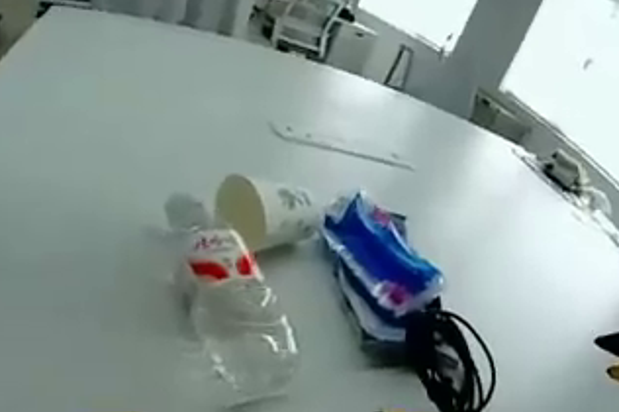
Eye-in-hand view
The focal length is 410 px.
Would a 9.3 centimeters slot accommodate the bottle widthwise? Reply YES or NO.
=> YES.
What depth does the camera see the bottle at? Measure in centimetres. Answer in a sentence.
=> The camera sees the bottle at a depth of 26.5 centimeters.
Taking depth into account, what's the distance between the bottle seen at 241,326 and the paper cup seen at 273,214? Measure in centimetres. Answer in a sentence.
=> distance from the bottle seen at 241,326 to the paper cup seen at 273,214 is roughly 10.9 centimeters
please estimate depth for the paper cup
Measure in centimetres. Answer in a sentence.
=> The paper cup has a depth from the camera of 34.0 centimeters.
